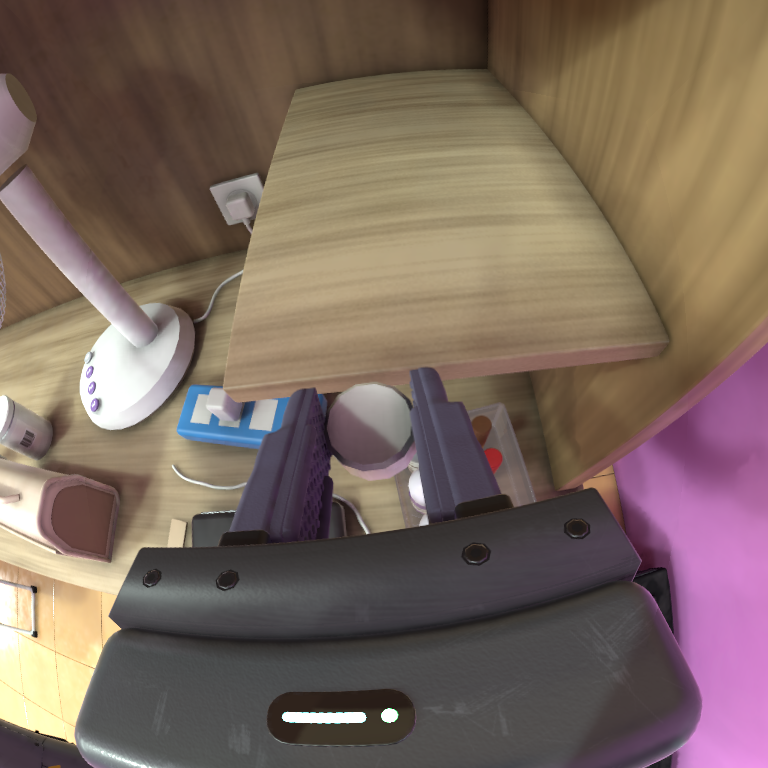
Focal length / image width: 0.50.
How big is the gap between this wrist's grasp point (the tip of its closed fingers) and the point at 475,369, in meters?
0.07

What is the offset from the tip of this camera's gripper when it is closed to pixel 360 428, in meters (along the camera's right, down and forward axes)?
(-0.003, 0.007, -0.010)

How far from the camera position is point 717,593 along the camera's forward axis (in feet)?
1.63

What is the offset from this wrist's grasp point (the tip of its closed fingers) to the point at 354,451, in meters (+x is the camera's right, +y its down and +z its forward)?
(-0.005, 0.015, -0.014)

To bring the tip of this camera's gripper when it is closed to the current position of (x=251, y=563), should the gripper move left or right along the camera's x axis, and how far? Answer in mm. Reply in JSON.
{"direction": "left", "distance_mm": 18}

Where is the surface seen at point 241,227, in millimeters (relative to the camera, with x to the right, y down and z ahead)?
(-244, -268, 597)

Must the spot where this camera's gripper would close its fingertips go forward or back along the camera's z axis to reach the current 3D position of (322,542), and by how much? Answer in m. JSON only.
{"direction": "back", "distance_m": 0.088}

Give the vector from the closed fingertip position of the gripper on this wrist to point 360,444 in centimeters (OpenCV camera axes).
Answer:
(-0.3, 1.2, -1.3)

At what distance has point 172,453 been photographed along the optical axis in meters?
0.48

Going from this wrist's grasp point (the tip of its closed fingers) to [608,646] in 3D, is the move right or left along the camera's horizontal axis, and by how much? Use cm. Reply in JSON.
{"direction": "right", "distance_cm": 3.5}

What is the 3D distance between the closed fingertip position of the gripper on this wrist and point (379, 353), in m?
0.05

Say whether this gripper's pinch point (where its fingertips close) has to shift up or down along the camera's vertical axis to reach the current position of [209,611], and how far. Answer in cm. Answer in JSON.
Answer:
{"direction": "down", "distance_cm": 2.8}

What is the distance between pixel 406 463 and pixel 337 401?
3.6cm

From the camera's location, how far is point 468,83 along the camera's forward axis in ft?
1.14

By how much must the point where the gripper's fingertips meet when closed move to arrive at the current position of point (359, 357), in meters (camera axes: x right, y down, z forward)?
(-0.006, -0.023, 0.040)

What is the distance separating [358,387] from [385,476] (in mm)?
36

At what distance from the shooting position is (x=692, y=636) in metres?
0.54

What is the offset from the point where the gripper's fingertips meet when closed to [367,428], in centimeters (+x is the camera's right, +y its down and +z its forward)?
(0.0, 0.7, -1.1)

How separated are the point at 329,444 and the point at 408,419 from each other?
0.101 feet

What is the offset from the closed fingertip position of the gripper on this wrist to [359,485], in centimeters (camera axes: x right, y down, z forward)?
(-2.2, 10.7, 28.1)
